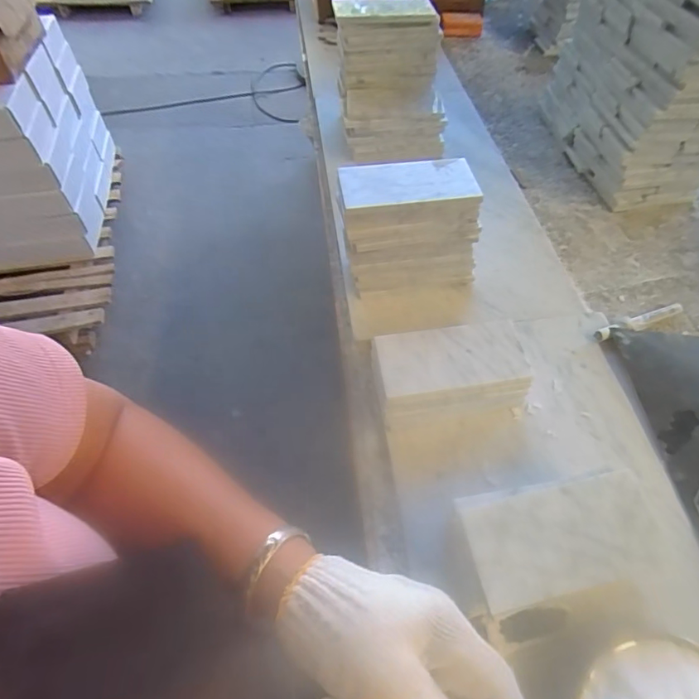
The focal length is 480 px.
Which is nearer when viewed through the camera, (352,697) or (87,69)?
(352,697)

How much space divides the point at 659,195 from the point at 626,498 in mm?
562

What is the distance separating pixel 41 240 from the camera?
56.48 inches

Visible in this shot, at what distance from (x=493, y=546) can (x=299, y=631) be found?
0.167 m

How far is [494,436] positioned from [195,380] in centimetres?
114.0

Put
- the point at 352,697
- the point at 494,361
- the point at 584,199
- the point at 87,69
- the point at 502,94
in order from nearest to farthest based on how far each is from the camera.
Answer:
1. the point at 352,697
2. the point at 494,361
3. the point at 584,199
4. the point at 502,94
5. the point at 87,69

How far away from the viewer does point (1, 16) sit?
1.102 metres

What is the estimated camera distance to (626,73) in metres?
0.657

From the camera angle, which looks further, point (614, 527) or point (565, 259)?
point (565, 259)

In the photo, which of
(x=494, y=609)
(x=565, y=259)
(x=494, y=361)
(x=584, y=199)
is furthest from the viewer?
(x=584, y=199)

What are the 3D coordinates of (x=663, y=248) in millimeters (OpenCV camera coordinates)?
(467, -149, 663)

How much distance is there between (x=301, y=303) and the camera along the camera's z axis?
5.374ft

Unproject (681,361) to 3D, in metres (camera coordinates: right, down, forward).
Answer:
(0.381, 0.014, 0.512)

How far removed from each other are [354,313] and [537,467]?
0.923 feet

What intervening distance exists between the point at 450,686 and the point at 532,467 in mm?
270

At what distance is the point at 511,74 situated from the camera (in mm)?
970

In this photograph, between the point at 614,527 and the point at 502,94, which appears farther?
the point at 502,94

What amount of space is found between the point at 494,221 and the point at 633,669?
55.7cm

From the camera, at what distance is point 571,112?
79.4cm

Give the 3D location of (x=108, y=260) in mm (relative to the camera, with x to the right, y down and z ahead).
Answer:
(-691, -262, 1506)

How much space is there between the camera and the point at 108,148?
1.656 meters

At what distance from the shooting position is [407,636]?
24.2 cm

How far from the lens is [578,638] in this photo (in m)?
0.378
